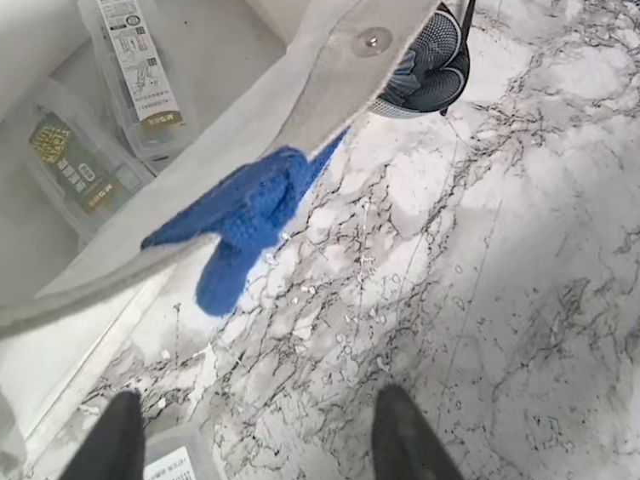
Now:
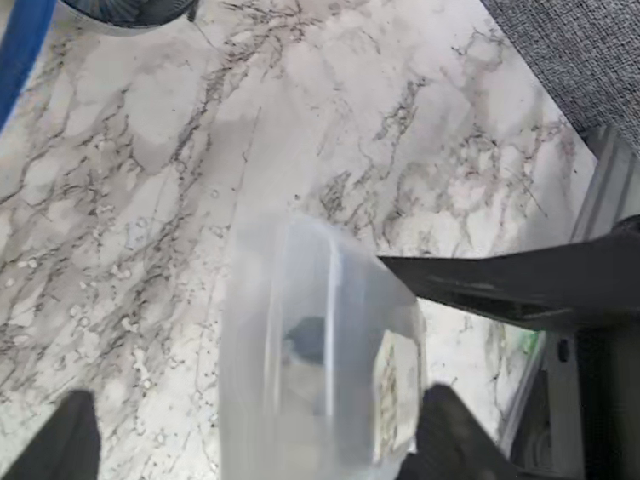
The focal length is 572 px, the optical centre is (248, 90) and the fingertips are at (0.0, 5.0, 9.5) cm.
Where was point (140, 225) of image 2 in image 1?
[394, 280]
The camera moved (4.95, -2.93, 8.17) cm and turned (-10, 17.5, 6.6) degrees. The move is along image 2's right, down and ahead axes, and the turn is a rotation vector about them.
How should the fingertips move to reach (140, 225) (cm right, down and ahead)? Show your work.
Match in image 1: (394, 280)
Lens distortion: small
Corrected for the turn = (394, 280) rotated by (10, -17.5, -6.6) degrees = (228, 163)
Parallax in x = 228 - 140 = 88 px
Pixels from centre = 228 - 248 = -20 px
Depth = (focal length · move right - pixels from centre · move ahead) / parallax = (572 · 4.95 - (-20) · 8.17) / 88 = (2831.4 - (-163.4)) / 88 = 2994.8 / 88 = 34.0 cm
Right of the camera ≈ -6.5 cm
Down from the camera ≈ 7.5 cm
Offset = (right, down, depth) - fingertips = (-6.5, 7.5, 34.0) - (0.0, 5.0, 9.5) = (-6.5, 2.5, 24.5) cm
Between the fingers? no
